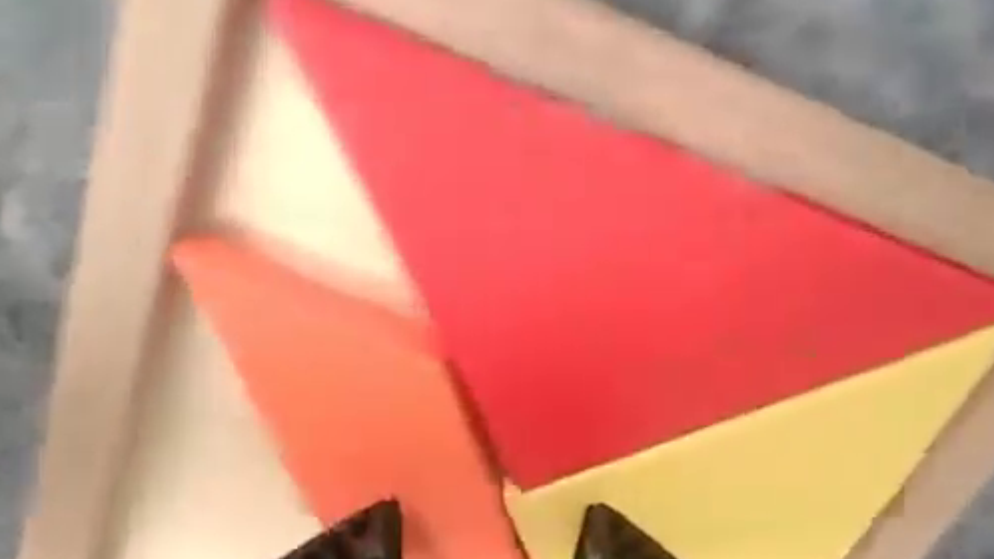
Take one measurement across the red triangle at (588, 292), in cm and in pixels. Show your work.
True span ≈ 4.7 cm
Endpoints: (512, 475), (653, 140)
Span in pixels = √((653 − 512)² + (475 − 140)²) = 363 px
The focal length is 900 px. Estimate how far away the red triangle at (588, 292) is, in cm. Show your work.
Depth = focal length × true span / span in pixels = 900 × 4.7 / 363 = 11.7 cm
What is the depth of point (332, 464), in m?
0.125
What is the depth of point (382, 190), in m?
0.104
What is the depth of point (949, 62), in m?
0.104
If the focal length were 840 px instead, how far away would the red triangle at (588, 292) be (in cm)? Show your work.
Depth = focal length × true span / span in pixels = 840 × 4.7 / 363 = 10.9 cm
